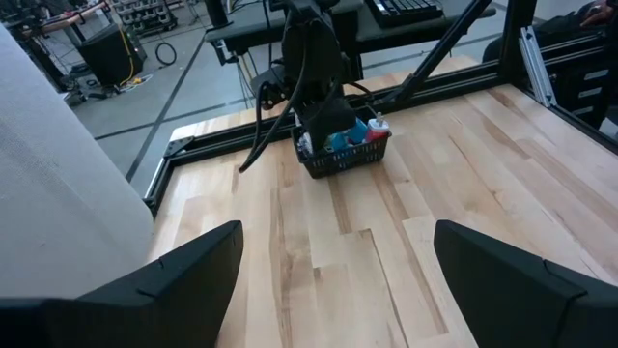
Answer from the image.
depth to the spot at pixel [197, 115] ... 2.89 metres
farther from viewpoint the spot at pixel [231, 101] vs the spot at pixel [252, 199] ... The spot at pixel [231, 101]
the spot at pixel [59, 324] depth from viewpoint ... 0.04 metres
the spot at pixel [584, 72] camera depth ... 0.61 metres
the spot at pixel [472, 200] observed depth ... 0.43 metres
camera depth of the spot at pixel [305, 313] ... 0.36 metres
